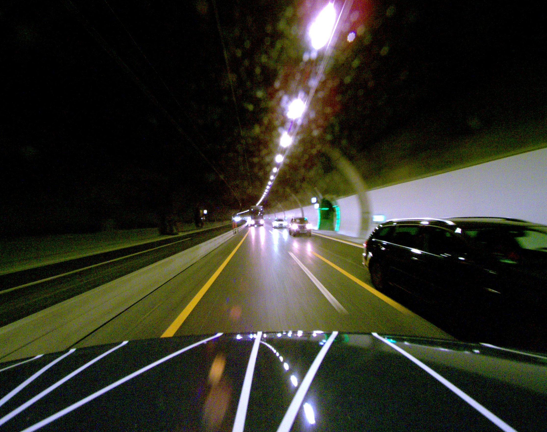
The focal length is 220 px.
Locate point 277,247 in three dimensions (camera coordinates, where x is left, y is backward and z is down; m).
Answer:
(-0.18, -12.46, 1.77)

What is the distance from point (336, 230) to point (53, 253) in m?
22.1

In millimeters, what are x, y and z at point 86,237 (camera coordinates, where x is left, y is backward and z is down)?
(10501, -11873, 1171)

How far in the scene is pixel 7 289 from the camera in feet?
17.7

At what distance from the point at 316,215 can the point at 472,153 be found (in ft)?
67.6

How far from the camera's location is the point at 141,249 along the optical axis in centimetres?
1280

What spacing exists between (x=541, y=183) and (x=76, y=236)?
17.9 m

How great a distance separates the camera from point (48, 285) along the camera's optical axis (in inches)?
224

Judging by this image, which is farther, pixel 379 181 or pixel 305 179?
pixel 305 179

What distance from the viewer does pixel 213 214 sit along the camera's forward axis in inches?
1920

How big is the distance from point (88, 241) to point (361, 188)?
1649 centimetres

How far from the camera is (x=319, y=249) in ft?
38.3

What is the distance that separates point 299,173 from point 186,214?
16.3 m

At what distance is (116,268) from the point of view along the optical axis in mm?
7661

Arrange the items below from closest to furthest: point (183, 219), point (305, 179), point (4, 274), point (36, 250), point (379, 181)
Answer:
point (4, 274), point (36, 250), point (379, 181), point (305, 179), point (183, 219)

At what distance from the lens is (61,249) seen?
1017cm

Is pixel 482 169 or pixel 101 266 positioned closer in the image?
pixel 482 169

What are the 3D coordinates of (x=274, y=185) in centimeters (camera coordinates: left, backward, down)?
(-10, -3788, -512)

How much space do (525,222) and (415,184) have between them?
162 inches

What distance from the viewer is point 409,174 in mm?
10081

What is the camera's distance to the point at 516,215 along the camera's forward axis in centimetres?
644

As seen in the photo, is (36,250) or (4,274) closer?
(4,274)

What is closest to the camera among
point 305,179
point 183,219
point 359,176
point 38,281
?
point 38,281
